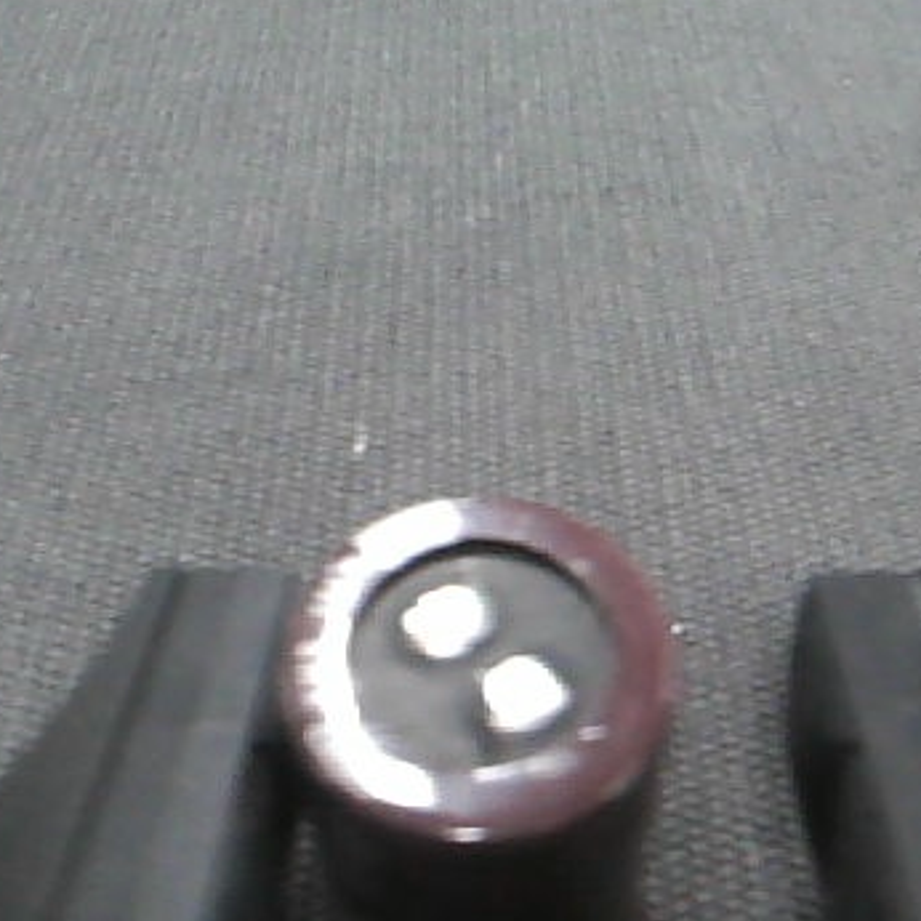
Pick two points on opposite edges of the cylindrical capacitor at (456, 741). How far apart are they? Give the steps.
Physical size ~ 2.3 cm
Edge pixels: (295, 744), (665, 739)
Size in pixels = sqrt((665 - 295)**2 + (744 - 739)**2) = 370 px
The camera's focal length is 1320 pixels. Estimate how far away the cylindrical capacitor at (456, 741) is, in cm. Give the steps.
Distance from the camera = focal length * physical size / size in pixels = 1320 * 2.3 / 370 = 8.2 cm
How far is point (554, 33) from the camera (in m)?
0.238
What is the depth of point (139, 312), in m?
0.187
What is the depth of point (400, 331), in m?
0.184
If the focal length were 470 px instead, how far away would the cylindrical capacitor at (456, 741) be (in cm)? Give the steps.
Distance from the camera = focal length * physical size / size in pixels = 470 * 2.3 / 370 = 2.9 cm
